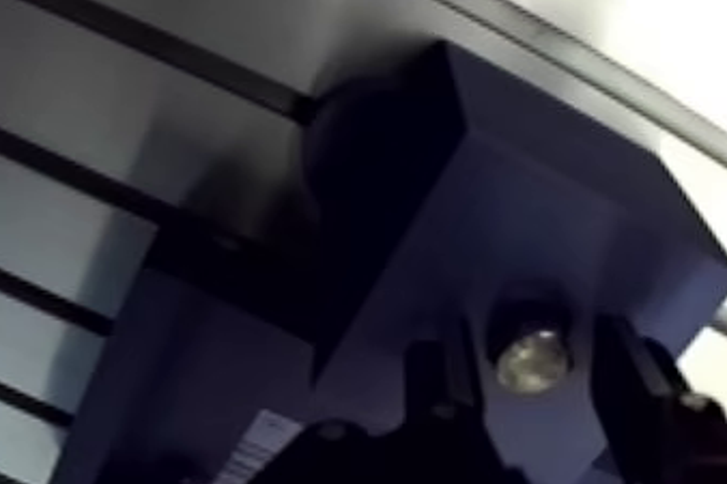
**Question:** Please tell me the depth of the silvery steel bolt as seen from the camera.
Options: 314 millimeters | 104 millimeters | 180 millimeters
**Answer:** 180 millimeters

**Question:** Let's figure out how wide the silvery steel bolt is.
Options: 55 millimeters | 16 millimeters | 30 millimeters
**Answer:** 16 millimeters

